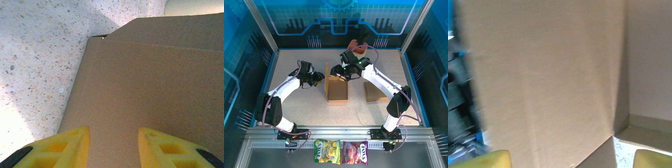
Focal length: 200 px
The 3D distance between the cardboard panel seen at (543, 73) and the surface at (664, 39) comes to 17.3 centimetres.
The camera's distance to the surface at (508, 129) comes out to 14.3 centimetres.
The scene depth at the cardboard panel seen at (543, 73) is 16.3 centimetres.
